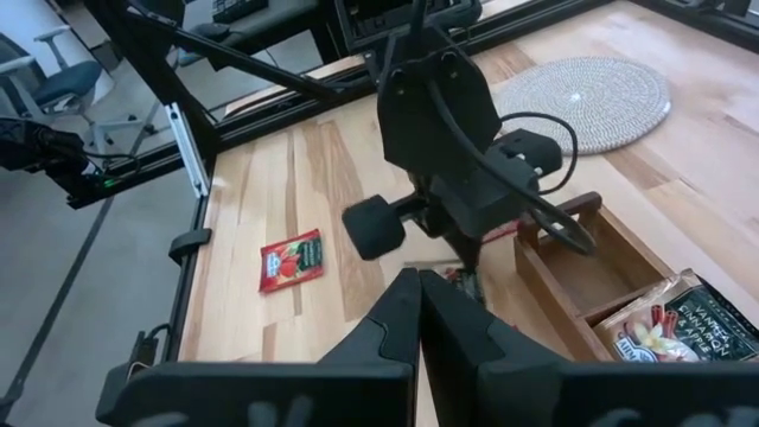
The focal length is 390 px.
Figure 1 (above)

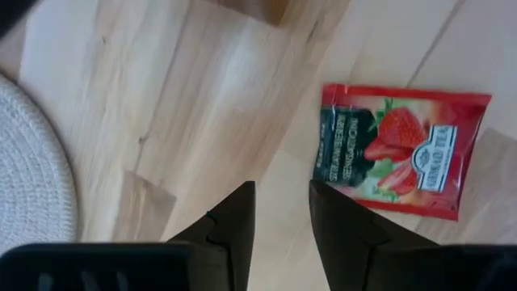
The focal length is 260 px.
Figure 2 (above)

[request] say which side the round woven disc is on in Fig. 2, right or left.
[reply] left
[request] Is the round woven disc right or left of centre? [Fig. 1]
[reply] right
